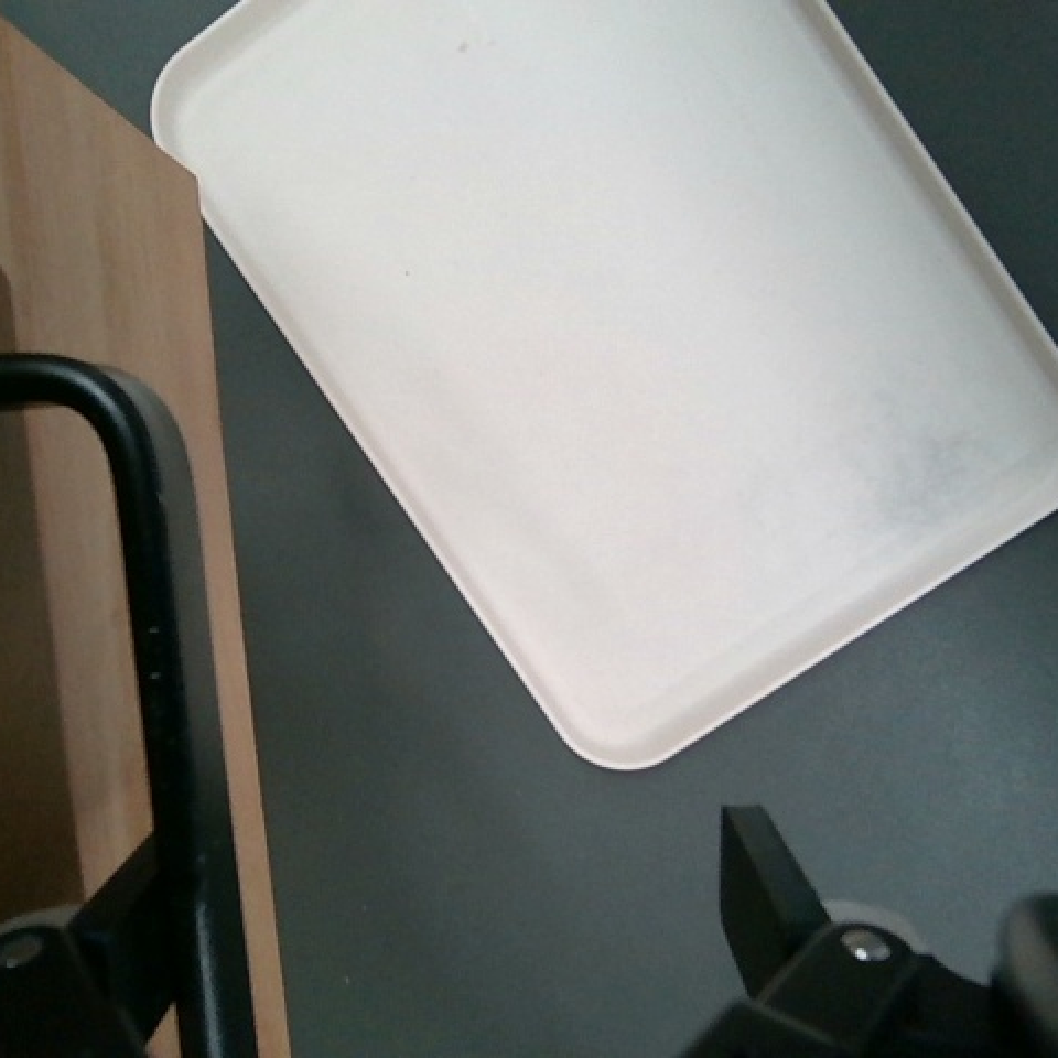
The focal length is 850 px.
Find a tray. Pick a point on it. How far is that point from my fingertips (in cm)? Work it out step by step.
Where the fingertips would meet: at (462, 821), depth ≈ 15.5 cm
Tray: at (629, 276), depth ≈ 37.2 cm
Ahead = object depth - fingertip depth = 37.2 - 15.5 = 21.7 cm
Right of the fingertips ≈ 5.9 cm
Down from the fingertips ≈ -16.4 cm
Distance = √(ahead² + right² + down²) = √(21.7² + 5.9² + (-16.4)²) = 27.8 cm
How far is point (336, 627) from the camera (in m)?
0.394
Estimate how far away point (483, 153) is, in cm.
37.1
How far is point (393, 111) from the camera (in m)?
0.372
